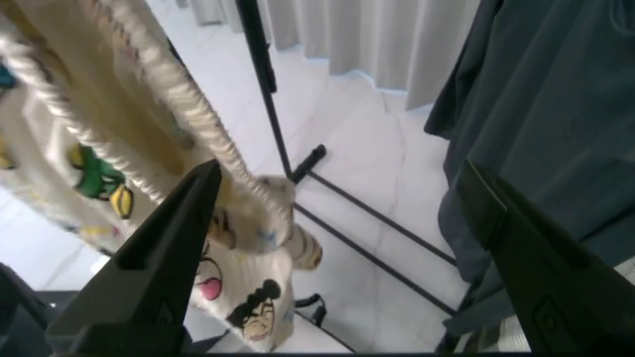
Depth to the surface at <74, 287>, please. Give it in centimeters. 109.9
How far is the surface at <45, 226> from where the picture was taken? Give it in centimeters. 123.4
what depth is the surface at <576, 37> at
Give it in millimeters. 339
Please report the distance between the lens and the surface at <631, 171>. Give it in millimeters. 265
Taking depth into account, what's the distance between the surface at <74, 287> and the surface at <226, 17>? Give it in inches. 58.7
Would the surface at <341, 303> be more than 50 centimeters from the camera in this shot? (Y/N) Y
